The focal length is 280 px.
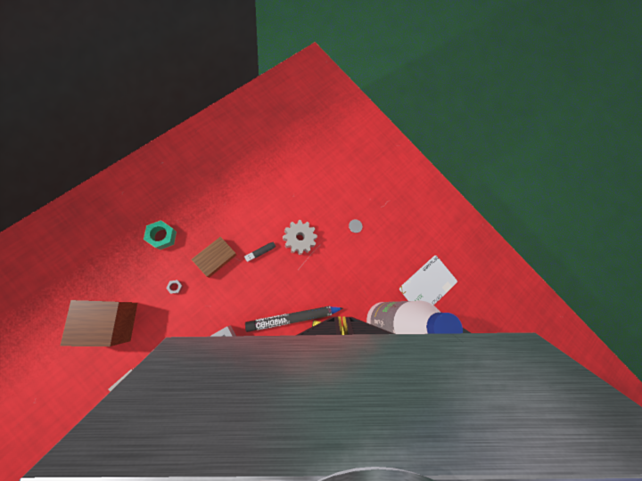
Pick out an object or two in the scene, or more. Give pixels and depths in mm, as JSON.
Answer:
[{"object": "gear", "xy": [302, 232], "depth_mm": 402}, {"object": "plug", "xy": [260, 251], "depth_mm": 391}, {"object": "coin", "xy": [355, 225], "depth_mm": 434}, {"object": "bottle", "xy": [413, 318], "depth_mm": 293}, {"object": "card", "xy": [429, 282], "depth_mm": 435}, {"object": "nut", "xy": [170, 287], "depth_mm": 366}]

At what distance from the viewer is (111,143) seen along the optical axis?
0.587 meters

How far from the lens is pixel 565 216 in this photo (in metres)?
1.278

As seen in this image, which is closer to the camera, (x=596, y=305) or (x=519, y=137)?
(x=596, y=305)

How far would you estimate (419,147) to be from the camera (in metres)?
1.222

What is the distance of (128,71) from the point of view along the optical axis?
49.5 centimetres

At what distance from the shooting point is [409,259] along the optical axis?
0.439m

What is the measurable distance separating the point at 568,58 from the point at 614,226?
37.68 inches

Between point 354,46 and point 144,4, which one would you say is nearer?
point 144,4

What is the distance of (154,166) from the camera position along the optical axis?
402 mm

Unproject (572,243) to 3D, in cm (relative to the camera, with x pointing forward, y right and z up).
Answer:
(125.1, 112.7, -1.4)

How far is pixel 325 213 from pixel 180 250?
8.39 inches

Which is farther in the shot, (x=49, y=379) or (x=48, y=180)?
(x=48, y=180)

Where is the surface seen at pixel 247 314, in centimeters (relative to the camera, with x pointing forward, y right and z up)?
(37.9, -10.0, -10.1)

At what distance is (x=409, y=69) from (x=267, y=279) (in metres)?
1.347

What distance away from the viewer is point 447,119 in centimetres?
128.4

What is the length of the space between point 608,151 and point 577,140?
0.186m

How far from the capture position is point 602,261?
1258 mm
